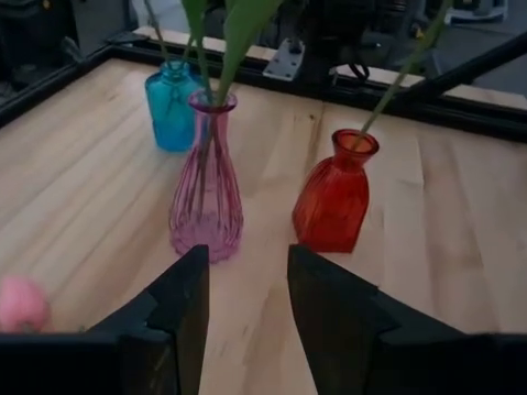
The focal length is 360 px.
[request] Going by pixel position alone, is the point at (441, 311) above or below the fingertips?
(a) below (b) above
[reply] (a)
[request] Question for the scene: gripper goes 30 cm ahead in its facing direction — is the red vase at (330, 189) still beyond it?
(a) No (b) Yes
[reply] (a)
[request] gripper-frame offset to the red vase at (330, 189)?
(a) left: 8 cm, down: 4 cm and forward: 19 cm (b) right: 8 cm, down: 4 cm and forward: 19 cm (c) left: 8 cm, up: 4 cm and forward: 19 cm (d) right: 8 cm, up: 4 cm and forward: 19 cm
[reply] (b)
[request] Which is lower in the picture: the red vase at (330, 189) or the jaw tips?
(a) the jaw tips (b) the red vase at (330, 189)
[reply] (a)
